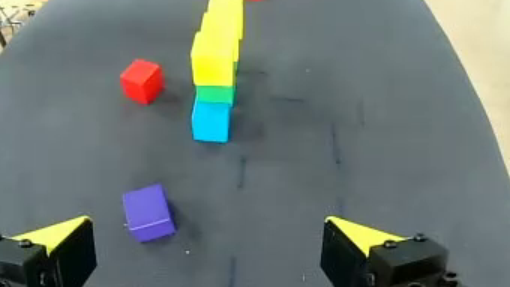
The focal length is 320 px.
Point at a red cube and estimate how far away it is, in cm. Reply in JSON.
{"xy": [141, 83], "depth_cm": 29.7}
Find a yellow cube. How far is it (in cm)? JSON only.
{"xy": [212, 57], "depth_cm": 22.7}
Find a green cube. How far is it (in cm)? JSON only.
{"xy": [221, 95], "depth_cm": 26.1}
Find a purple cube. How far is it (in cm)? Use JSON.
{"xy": [144, 205], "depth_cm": 21.2}
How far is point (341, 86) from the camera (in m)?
0.319
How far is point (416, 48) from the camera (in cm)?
35.9
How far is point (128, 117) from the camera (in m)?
0.307
